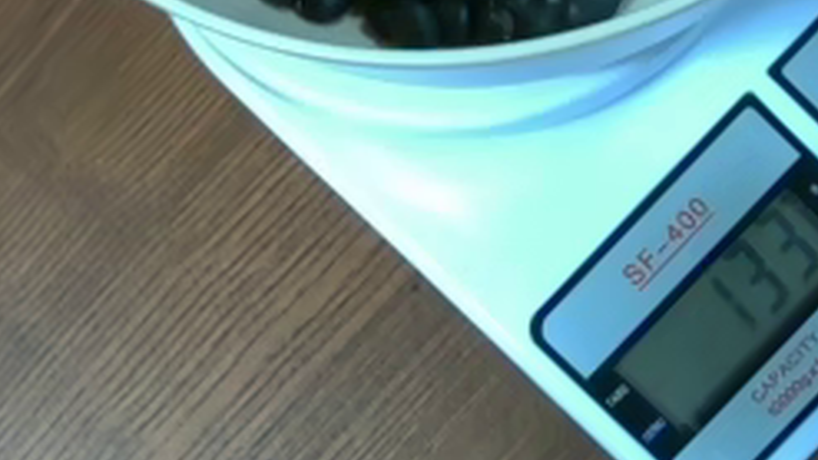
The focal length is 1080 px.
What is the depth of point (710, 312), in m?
0.223
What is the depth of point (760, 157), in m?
0.222
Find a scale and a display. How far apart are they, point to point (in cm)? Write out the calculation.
Scale: pixel (707, 243), depth ≈ 22.3 cm
Display: pixel (750, 296), depth ≈ 22.3 cm
Difference in the image plane ≈ 1.4 cm
Depth difference = 22.3 − 22.3 = 0.0 cm
Distance = √(difference in the image plane² + depth difference²) = √(1.4² + 0.0²) = 1.4 cm
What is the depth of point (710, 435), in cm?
22.3
